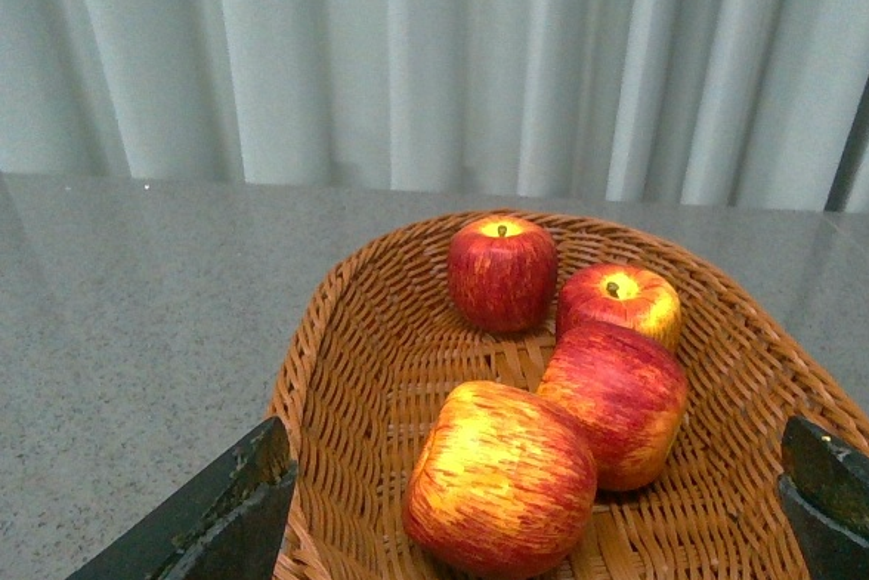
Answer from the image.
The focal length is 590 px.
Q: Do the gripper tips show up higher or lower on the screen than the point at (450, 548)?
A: The gripper tips are higher in the photo.
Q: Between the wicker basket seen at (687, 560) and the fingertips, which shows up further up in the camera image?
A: The fingertips are further up in the camera image.
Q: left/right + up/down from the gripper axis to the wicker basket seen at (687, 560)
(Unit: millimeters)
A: Shift 79 mm to the right and 141 mm down.
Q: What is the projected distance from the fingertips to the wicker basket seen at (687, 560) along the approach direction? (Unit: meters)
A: 0.077 m in the pointing direction.
